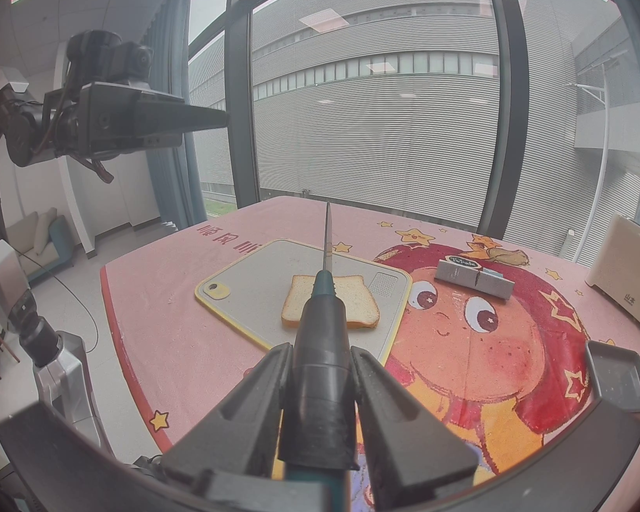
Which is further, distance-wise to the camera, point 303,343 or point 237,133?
point 237,133

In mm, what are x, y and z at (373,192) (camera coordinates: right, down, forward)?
(269, -319, 981)

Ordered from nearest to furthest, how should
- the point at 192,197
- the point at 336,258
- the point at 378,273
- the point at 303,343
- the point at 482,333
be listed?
the point at 303,343
the point at 482,333
the point at 378,273
the point at 336,258
the point at 192,197

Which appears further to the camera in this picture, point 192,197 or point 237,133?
point 192,197

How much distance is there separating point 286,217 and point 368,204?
0.63 meters

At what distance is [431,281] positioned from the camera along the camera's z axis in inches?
10.87

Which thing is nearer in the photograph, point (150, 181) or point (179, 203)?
point (179, 203)

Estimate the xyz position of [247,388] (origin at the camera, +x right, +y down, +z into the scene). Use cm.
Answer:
(-2.4, 4.4, 5.8)

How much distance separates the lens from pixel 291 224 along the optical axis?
47.4 cm

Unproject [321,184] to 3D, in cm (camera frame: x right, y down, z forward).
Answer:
(1.1, -41.3, 113.5)

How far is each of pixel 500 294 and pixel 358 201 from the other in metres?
0.90

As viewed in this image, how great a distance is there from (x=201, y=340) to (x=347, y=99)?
1.09 m

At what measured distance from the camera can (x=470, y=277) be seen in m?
0.25

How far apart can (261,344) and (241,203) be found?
1366 mm

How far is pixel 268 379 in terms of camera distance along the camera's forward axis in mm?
64

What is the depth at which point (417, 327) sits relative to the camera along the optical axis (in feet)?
0.68

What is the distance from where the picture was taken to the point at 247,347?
0.626 feet

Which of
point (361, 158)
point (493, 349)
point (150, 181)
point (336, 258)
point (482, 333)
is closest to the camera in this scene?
point (493, 349)

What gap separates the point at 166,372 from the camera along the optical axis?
0.15m

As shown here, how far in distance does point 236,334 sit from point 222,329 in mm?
20

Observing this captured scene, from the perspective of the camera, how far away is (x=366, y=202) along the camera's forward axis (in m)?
1.03

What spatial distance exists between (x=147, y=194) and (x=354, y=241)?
3311 millimetres

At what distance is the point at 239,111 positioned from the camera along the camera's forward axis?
1098 millimetres
